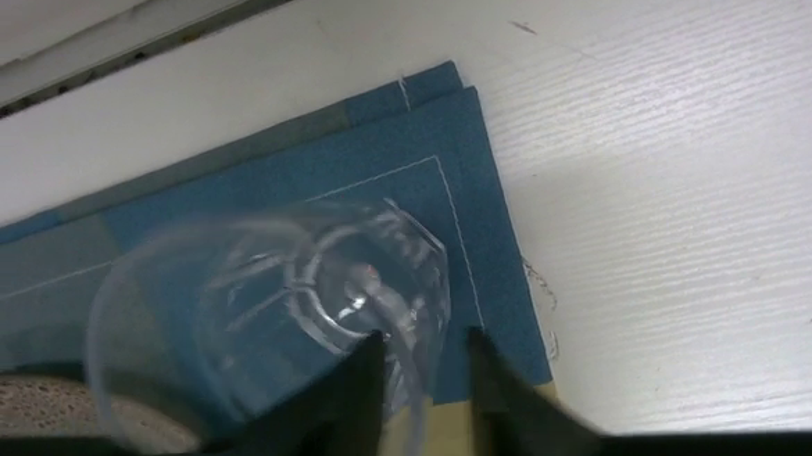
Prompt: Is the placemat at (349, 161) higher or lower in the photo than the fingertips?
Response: higher

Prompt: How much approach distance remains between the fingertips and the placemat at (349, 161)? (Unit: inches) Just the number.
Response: 3.3

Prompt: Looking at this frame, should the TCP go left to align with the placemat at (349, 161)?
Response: yes

